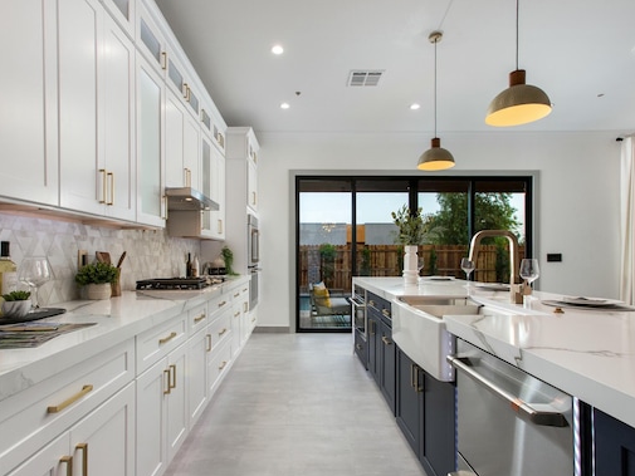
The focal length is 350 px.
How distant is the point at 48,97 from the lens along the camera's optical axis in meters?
1.33

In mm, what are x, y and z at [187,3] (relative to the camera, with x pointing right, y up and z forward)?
(-956, 1727, 2632)

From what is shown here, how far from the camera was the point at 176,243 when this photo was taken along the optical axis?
3577 millimetres

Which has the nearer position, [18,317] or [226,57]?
[18,317]

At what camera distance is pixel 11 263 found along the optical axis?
138cm

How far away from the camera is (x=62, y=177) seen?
4.62 ft

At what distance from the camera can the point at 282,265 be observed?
519 cm

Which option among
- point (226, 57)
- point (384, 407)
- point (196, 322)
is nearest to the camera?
point (196, 322)

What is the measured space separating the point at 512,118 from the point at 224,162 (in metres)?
3.15

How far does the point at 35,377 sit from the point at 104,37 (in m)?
1.63

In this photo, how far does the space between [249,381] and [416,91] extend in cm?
352

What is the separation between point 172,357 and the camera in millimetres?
1727

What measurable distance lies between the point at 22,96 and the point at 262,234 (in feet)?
13.2

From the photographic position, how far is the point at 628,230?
5.15 meters

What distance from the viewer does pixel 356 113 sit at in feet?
15.2

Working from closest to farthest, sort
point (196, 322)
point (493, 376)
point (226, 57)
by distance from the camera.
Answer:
point (493, 376), point (196, 322), point (226, 57)

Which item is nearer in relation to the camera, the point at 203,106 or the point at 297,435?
the point at 297,435

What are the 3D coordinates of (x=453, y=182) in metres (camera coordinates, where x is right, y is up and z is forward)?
(2.08, 0.84, 5.46)

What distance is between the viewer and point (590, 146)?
17.6 feet

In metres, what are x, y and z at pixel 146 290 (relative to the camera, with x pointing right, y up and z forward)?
(-1.18, -0.37, 2.41)

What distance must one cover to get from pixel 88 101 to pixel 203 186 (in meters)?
1.91

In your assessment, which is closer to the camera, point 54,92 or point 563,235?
point 54,92

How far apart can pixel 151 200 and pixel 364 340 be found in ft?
7.56
